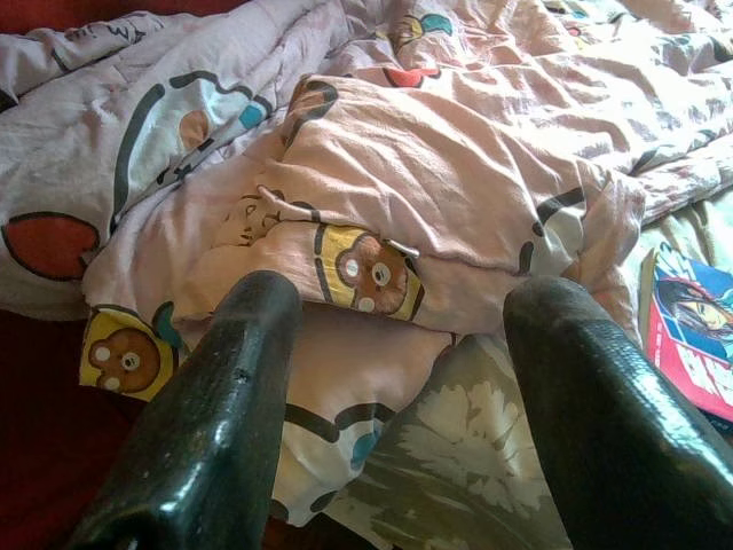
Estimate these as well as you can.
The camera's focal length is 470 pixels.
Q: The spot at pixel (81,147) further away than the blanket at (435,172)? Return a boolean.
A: true
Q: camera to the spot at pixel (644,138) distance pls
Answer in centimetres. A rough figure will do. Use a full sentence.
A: The range from the camera to the spot at pixel (644,138) is 45 centimetres.
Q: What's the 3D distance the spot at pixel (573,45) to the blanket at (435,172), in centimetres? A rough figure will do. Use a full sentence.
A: distance from the spot at pixel (573,45) to the blanket at (435,172) is roughly 48 centimetres
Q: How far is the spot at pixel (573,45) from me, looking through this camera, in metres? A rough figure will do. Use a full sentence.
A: The range from the camera to the spot at pixel (573,45) is 0.62 metres.
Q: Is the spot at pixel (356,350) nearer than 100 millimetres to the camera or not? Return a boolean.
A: false
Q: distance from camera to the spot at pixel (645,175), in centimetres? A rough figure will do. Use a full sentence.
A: The z-distance from the camera to the spot at pixel (645,175) is 43 centimetres.
